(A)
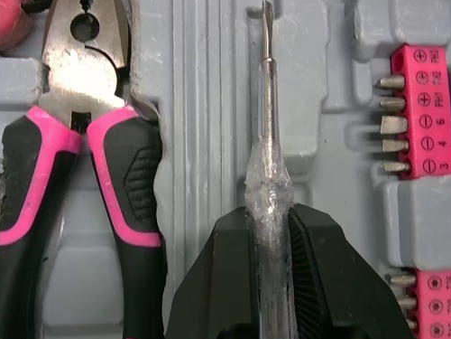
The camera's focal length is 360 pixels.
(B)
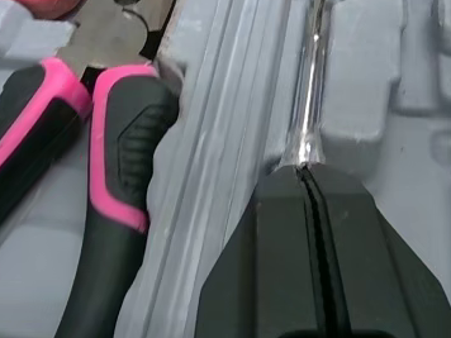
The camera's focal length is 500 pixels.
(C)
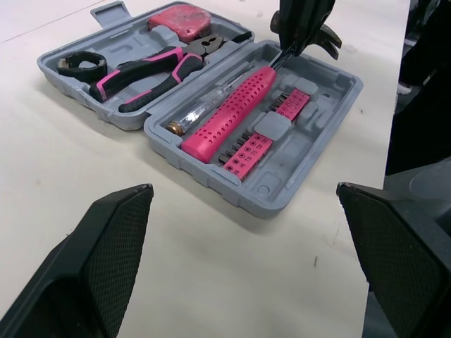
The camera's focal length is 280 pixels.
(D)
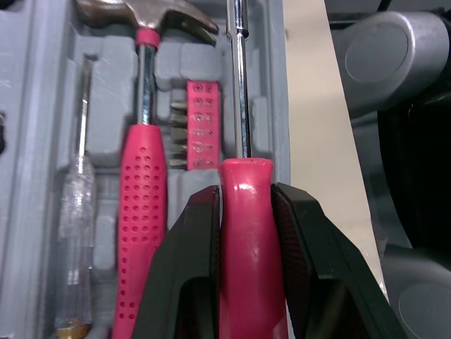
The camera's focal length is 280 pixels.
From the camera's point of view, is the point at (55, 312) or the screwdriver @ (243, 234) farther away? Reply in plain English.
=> The point at (55, 312) is farther.
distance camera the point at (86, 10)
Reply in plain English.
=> Maybe 14 cm.
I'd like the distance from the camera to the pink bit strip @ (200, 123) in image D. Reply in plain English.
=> Estimated at 14 cm.
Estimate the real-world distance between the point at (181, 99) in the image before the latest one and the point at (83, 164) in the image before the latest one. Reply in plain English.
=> They're about 9 cm apart.
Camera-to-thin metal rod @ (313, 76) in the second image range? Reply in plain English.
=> Somewhere near 13 cm.
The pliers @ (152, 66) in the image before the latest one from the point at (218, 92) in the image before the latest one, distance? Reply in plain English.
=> Estimated: 7 cm.
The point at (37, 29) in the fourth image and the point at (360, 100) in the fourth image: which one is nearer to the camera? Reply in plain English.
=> The point at (37, 29) in the fourth image, by the look of it.
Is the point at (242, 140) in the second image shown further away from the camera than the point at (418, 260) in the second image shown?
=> yes
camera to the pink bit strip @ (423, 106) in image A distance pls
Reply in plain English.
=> It's about 11 cm away.
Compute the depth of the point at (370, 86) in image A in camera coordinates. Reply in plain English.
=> I'd say 12 cm.
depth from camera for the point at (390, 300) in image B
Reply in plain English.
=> I'd estimate 6 cm.
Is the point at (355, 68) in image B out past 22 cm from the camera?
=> no
